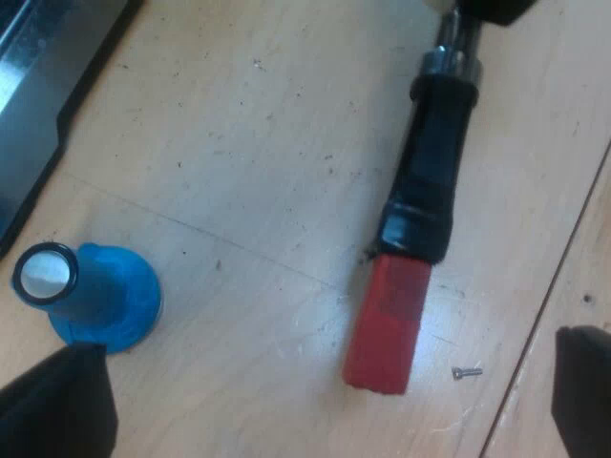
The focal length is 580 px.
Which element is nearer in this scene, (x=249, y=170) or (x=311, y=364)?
(x=311, y=364)

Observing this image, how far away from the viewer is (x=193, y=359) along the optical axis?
0.889 feet

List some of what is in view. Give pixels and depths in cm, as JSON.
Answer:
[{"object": "blue tamper", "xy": [100, 295], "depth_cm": 23.3}, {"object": "table", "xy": [239, 143], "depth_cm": 29.5}, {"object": "tiny screw", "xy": [467, 372], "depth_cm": 26.7}]

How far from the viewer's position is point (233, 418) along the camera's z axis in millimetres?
265

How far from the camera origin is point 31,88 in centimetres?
25.4

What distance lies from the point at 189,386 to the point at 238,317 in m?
0.038

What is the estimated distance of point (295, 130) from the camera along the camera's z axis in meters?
0.297

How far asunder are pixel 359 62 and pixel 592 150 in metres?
0.126

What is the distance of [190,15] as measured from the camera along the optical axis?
0.312m

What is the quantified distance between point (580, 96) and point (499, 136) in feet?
0.157

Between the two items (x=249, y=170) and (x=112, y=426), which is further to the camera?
(x=249, y=170)

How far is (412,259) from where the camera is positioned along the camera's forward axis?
0.209 meters

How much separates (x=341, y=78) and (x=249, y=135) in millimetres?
57

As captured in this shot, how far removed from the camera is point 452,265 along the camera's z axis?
0.280m

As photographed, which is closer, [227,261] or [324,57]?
[227,261]

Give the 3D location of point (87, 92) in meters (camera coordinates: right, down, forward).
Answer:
(-0.117, -0.079, 0.302)

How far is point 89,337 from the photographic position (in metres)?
0.258

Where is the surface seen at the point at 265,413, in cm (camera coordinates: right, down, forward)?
(-2.2, 7.8, 26.5)
